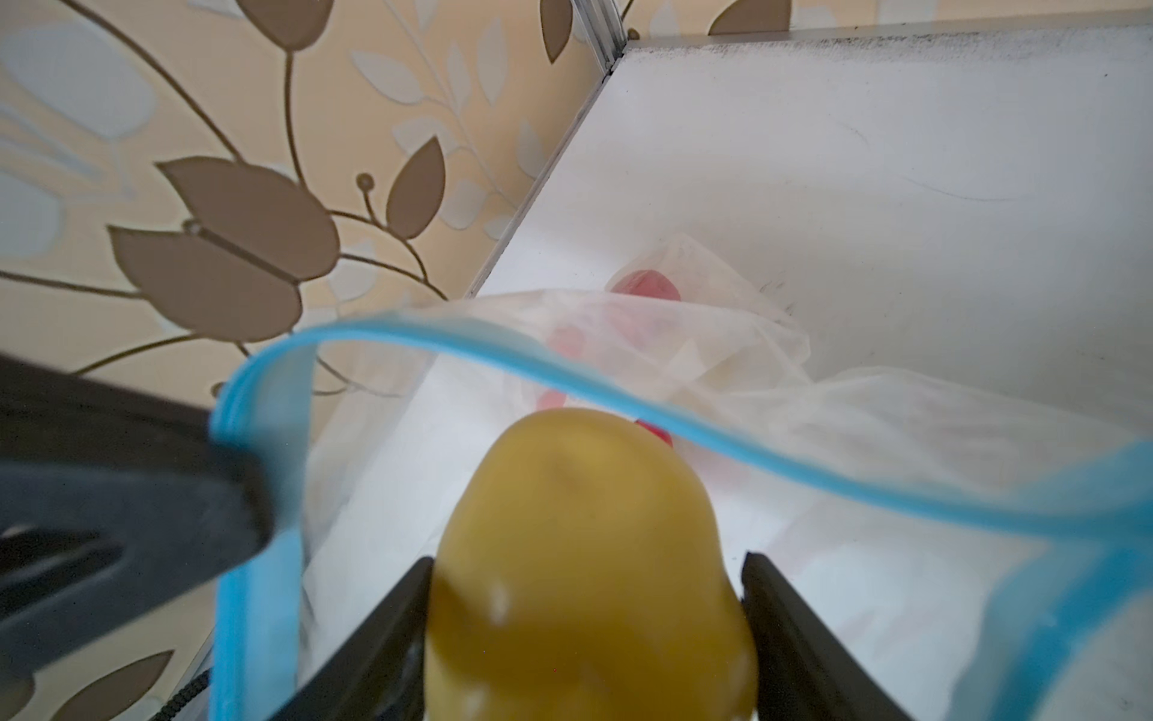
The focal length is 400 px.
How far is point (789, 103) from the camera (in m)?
0.380
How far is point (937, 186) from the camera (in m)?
0.294
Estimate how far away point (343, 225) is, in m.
0.415
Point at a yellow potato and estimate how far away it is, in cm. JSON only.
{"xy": [586, 619], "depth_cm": 7.1}
